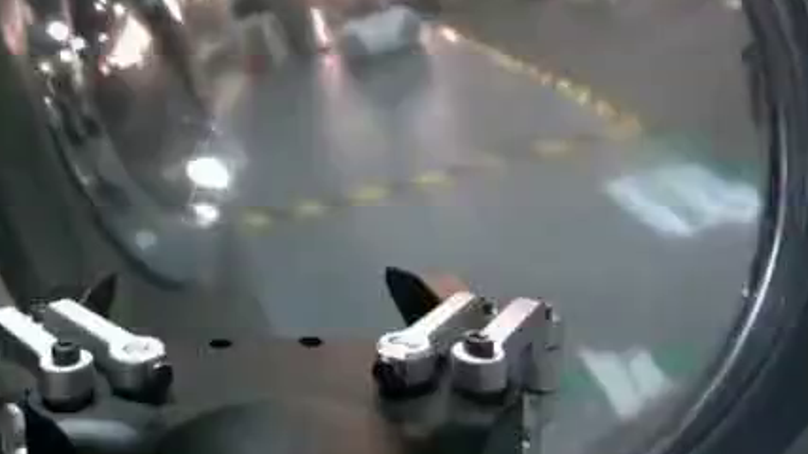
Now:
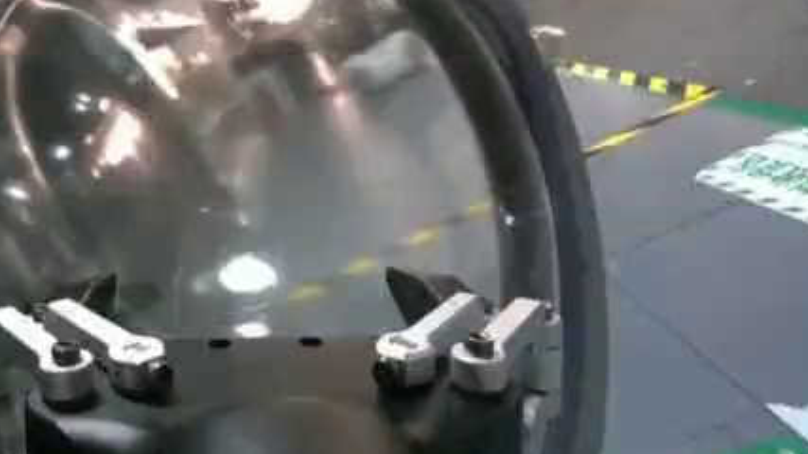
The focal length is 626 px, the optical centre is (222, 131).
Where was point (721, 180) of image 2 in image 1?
[621, 193]
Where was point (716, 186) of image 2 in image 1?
[615, 197]
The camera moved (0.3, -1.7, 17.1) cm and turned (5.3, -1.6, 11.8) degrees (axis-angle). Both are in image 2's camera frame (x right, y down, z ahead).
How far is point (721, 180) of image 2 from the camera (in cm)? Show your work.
Match in image 1: (621, 193)
Lens distortion: small
With the camera's turn undone = (621, 193) rotated by (-5.3, 1.6, -11.8) degrees = (659, 166)
Parallax in x = 659 - 721 = -62 px
Pixels from centre = 659 - 222 = 437 px
Depth = (focal length * move right - pixels from centre * move ahead) / parallax = (626 * 0.3 - 437 * 17.1) / (-62) = (187.8 - 7472.7) / (-62) = -7284.9 / (-62) = 117.5 cm
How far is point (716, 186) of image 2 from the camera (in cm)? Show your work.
Match in image 1: (615, 197)
Lens distortion: small
With the camera's turn undone = (615, 197) rotated by (-5.3, 1.6, -11.8) degrees = (654, 171)
Parallax in x = 654 - 716 = -62 px
Pixels from centre = 654 - 222 = 432 px
Depth = (focal length * move right - pixels from centre * move ahead) / parallax = (626 * 0.3 - 432 * 17.1) / (-62) = (187.8 - 7387.2) / (-62) = -7199.4 / (-62) = 116.1 cm
